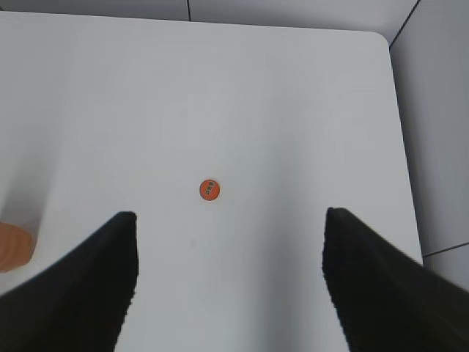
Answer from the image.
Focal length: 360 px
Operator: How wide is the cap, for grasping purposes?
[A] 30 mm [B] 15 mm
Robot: [A] 30 mm
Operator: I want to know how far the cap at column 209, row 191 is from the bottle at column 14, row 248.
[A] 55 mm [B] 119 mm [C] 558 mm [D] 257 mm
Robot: [D] 257 mm
